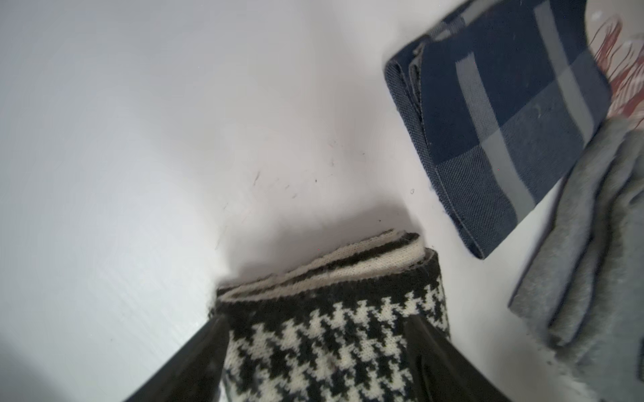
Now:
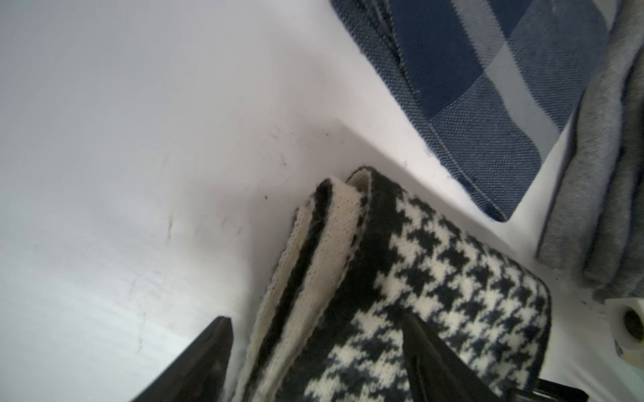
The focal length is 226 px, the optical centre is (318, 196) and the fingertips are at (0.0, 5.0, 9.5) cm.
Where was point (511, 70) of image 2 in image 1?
[501, 148]
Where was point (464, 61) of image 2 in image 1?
[466, 132]
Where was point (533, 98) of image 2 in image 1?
[516, 172]
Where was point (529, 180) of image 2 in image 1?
[505, 231]
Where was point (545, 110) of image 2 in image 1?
[525, 183]
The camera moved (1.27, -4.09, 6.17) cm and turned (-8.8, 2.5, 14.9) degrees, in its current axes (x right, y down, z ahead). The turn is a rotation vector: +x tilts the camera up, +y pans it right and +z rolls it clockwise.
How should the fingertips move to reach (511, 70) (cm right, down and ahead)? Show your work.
Same point in image 1: (501, 148)
Lens distortion: small
With the camera's turn undone = (501, 148) rotated by (8.8, -2.5, -14.9) degrees = (473, 66)
Parallax in x = 473 − 511 = -38 px
Pixels from centre = 473 − 318 = 155 px
Depth = (focal length × move right − pixels from centre × move ahead) ÷ parallax = (226 × 1.27 − 155 × 6.17) ÷ (-38) = (287.02 − 956.35) ÷ (-38) = -669.33 ÷ (-38) = 17.6 cm
Right of the camera ≈ 15.1 cm
Down from the camera ≈ -9.3 cm
From the fingertips = (right, down, depth) − fingertips = (15.1, -9.3, 17.6) − (0.0, 5.0, 9.5) = (15.1, -14.3, 8.1) cm
Between the fingers? no
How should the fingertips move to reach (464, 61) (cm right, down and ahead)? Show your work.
Same point in image 1: (466, 132)
Lens distortion: small
With the camera's turn undone = (466, 132) rotated by (8.8, -2.5, -14.9) degrees = (435, 58)
Parallax in x = 435 − 464 = -29 px
Pixels from centre = 435 − 318 = 117 px
Depth = (focal length × move right − pixels from centre × move ahead) ÷ parallax = (226 × 1.27 − 117 × 6.17) ÷ (-29) = (287.02 − 721.89) ÷ (-29) = -434.87 ÷ (-29) = 15.0 cm
Right of the camera ≈ 9.7 cm
Down from the camera ≈ -8.4 cm
From the fingertips = (right, down, depth) − fingertips = (9.7, -8.4, 15.0) − (0.0, 5.0, 9.5) = (9.7, -13.4, 5.5) cm
Between the fingers? no
